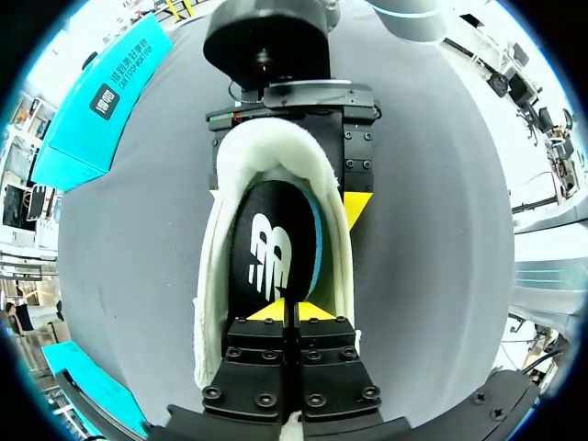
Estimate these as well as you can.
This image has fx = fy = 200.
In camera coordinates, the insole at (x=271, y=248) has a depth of eleven centimetres.
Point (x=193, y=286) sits seventeen centimetres from the camera.
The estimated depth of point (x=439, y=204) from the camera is seventeen centimetres.
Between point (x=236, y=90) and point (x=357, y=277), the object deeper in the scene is point (x=236, y=90).
